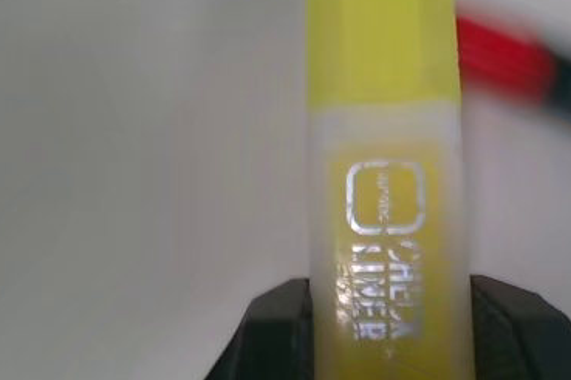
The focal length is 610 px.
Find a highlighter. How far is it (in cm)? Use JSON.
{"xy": [381, 252], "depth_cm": 8.8}
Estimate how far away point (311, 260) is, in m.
0.091
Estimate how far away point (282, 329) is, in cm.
7.6
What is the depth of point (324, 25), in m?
0.095
